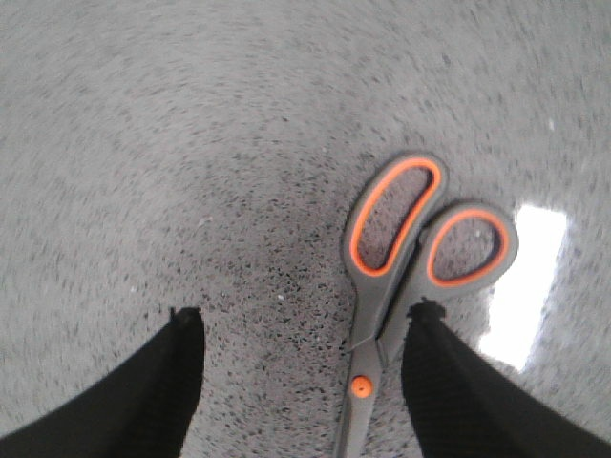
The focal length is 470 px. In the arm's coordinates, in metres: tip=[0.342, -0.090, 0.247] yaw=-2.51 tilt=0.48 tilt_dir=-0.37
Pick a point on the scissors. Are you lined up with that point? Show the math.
Scissors: pixel (393, 286)
Where the gripper would land: (364, 289)
Error right in the picture ≈ 0.014 m
Error up in the picture ≈ 0.002 m
Picture right, in the arm's axes = (cos(yaw), sin(yaw)) = (cos(-2.51), sin(-2.51)) = (-0.807, -0.590)
Picture up, in the arm's axes = (-sin(yaw), cos(yaw)) = (0.590, -0.807)
Move = error right * picture right + error up * picture up = 0.014 * (-0.807, -0.590) + 0.002 * (0.590, -0.807) = (-0.010, -0.010) m
Goal = tip + move = (0.342, -0.090) + (-0.010, -0.010) = (0.332, -0.100) m
Distance to move = sqrt((-0.010)^2 + (-0.010)^2) = 0.014 m
Lined up (within 0.02 m)? 0.014 < 0.02, so yes
